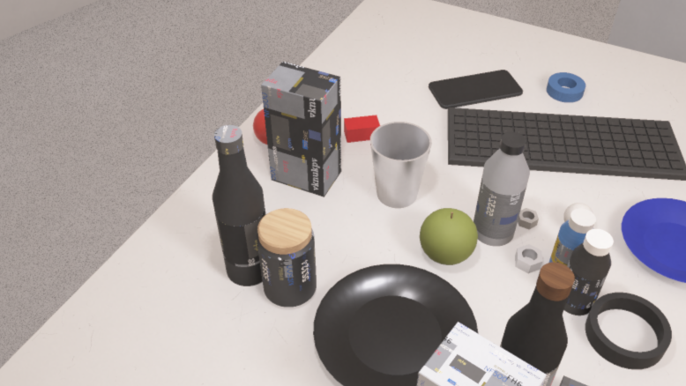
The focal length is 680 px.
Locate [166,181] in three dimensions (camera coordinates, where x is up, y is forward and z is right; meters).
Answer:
(0.036, 2.203, -0.574)

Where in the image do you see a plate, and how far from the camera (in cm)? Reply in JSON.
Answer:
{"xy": [682, 241], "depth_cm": 92.1}

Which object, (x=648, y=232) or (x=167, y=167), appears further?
(x=167, y=167)

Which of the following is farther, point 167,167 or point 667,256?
point 167,167

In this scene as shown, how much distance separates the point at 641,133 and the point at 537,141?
0.557ft

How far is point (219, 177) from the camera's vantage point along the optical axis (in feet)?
2.526

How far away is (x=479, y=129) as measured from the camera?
3.512 feet

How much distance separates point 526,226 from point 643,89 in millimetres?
422

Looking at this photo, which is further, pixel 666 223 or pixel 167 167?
pixel 167 167

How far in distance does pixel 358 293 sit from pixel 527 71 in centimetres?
58.8

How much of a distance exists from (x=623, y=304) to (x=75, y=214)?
1.727m

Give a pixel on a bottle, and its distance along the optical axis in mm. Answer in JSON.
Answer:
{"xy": [541, 325], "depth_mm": 622}

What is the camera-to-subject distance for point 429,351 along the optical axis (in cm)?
80.1

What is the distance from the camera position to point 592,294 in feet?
2.660

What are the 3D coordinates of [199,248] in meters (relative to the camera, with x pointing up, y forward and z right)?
(-0.075, 0.921, -0.194)

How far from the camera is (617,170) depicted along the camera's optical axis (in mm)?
1009

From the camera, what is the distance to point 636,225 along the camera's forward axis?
0.933 m

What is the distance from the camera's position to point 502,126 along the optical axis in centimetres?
108.0

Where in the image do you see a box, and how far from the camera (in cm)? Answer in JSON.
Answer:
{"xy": [303, 127], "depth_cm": 90.9}

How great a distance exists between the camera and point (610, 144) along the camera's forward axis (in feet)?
3.429

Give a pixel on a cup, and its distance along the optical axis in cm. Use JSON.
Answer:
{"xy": [396, 174], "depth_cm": 91.2}
